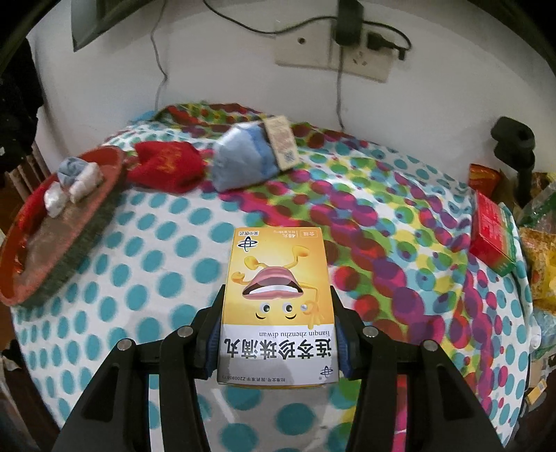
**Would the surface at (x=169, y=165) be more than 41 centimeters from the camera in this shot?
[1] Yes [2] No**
2

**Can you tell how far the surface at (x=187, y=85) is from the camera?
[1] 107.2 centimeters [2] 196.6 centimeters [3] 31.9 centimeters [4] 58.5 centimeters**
3

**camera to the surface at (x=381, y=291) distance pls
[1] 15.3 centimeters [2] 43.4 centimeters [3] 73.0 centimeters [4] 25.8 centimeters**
1

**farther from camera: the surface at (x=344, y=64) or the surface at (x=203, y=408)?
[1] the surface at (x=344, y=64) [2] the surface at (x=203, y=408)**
1

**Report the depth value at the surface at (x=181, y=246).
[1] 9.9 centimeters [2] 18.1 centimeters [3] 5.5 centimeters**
2

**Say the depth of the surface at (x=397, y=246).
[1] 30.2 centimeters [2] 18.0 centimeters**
2

